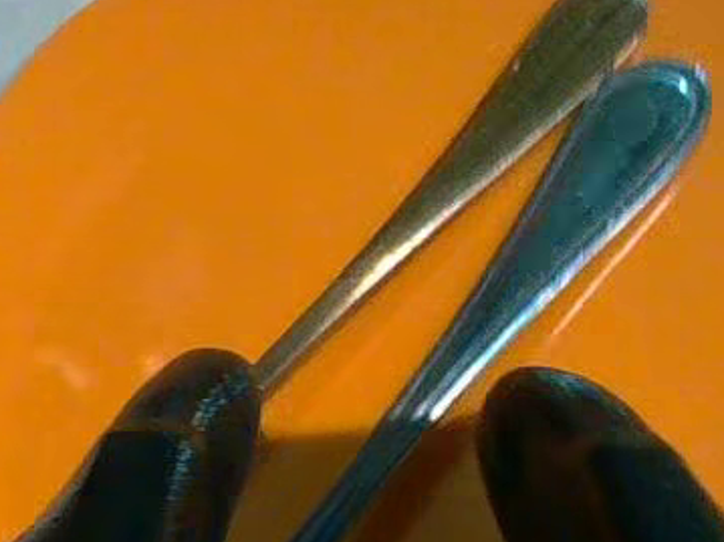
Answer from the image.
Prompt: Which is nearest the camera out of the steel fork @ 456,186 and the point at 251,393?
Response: the point at 251,393

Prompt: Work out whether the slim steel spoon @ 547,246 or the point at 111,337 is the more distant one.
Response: the point at 111,337

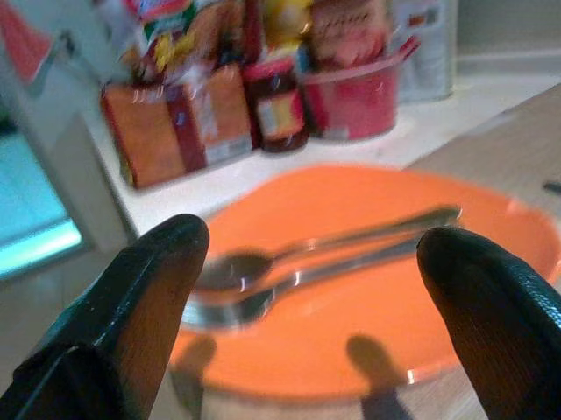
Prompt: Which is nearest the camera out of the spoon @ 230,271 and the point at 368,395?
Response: the point at 368,395

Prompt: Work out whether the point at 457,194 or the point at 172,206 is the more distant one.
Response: the point at 172,206

